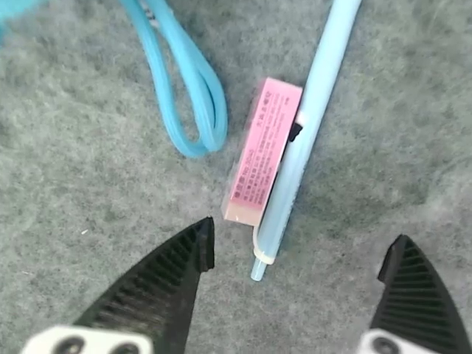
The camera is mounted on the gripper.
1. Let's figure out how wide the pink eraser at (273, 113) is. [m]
Approximately 0.017 m.
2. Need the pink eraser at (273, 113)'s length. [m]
Estimated 0.059 m.
